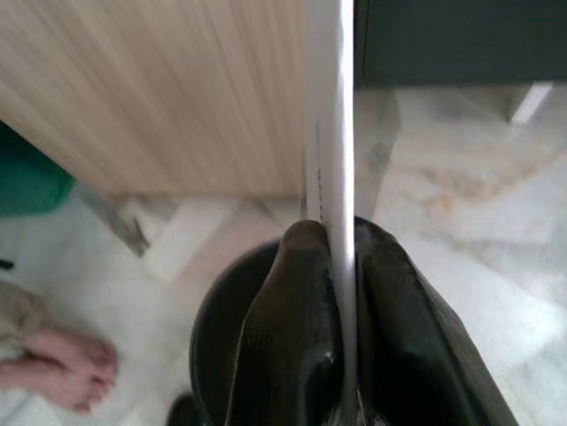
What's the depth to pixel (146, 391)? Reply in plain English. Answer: Approximately 70.6cm.
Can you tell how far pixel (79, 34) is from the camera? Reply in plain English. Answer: It's 41.6cm away.
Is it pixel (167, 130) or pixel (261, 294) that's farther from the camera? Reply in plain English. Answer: Pixel (167, 130), it's more distant.
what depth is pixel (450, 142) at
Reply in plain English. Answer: Looks like 84.3cm.
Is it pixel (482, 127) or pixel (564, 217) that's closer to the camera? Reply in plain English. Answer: Pixel (564, 217) is nearer.
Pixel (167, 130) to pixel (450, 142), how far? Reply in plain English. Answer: It comes to 63.9cm.
